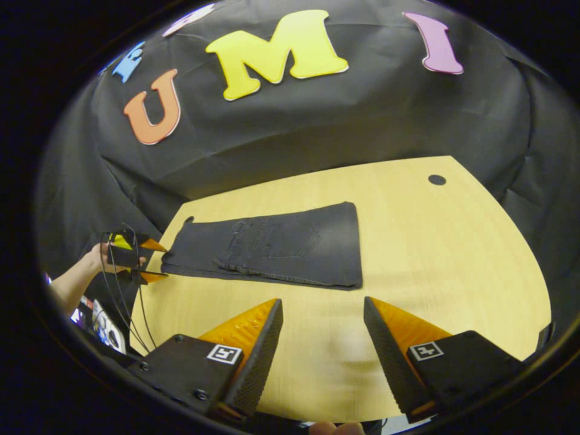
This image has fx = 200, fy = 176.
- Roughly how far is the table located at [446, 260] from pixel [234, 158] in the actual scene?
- Around 67.2 cm
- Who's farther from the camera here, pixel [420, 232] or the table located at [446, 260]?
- Pixel [420, 232]
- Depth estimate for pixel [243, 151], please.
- Around 59.1 cm
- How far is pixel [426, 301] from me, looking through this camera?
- Around 23.1 cm
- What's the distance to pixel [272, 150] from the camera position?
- Around 58.0 cm
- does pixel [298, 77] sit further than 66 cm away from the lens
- No
